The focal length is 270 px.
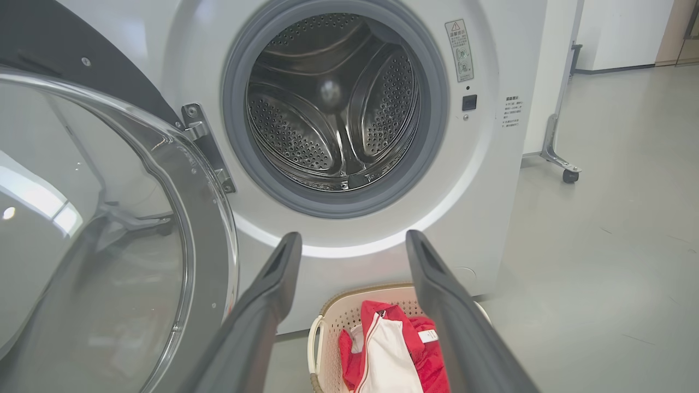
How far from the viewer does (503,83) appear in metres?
0.376

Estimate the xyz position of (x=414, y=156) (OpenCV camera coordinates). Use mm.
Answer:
(107, -86, 446)

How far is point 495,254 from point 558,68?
87.0cm

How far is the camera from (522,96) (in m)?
0.383

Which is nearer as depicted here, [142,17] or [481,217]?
[142,17]

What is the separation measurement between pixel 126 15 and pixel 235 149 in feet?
0.648

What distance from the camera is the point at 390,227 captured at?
0.506 metres

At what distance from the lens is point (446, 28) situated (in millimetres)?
346

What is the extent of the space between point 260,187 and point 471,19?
0.392 metres

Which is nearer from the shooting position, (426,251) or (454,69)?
(426,251)

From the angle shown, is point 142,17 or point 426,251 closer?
point 426,251

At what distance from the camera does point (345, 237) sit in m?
0.506

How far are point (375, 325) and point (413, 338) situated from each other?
0.070 metres

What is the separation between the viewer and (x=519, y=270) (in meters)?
0.773

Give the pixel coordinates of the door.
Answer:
(109, 246)

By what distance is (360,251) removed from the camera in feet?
1.688

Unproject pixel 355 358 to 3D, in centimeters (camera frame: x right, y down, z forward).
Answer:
(0.8, 28.7, 50.4)

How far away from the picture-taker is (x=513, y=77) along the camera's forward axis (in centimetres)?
36.9
